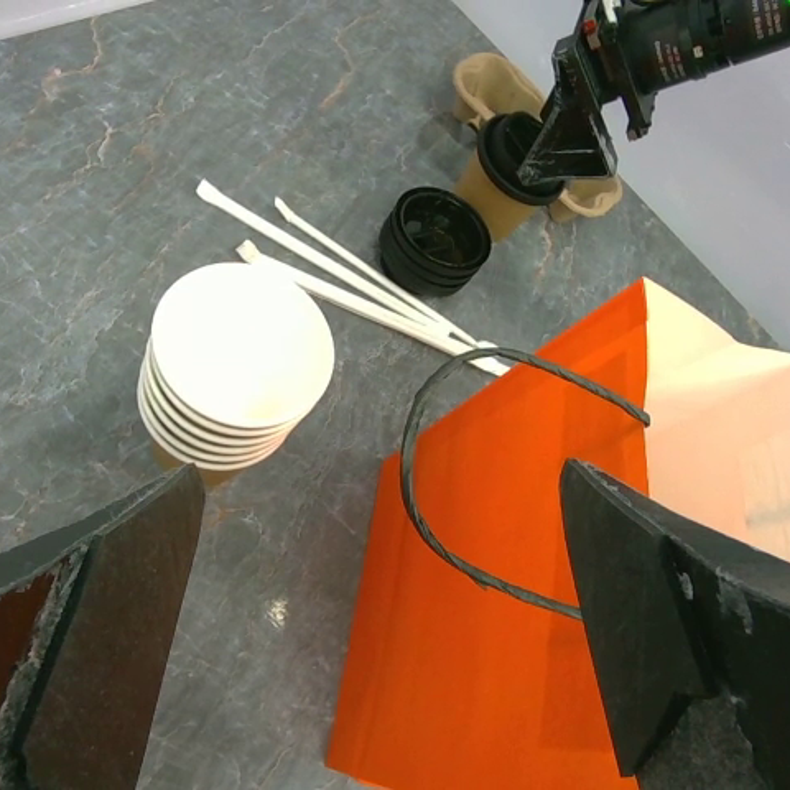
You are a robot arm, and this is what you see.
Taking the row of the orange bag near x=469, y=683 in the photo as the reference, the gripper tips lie above it.
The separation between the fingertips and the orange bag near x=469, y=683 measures 173 millimeters.
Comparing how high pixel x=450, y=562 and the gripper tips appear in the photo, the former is lower.
